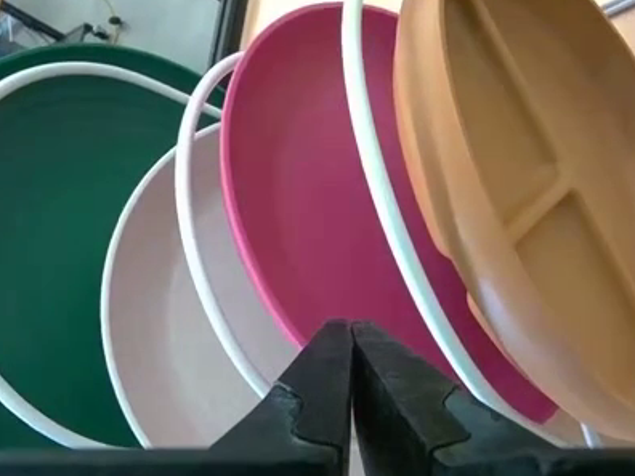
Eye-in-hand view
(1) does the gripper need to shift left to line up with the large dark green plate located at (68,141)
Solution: yes
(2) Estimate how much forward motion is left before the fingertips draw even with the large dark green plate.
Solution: about 13.5 centimeters
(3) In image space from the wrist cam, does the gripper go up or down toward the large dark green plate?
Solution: up
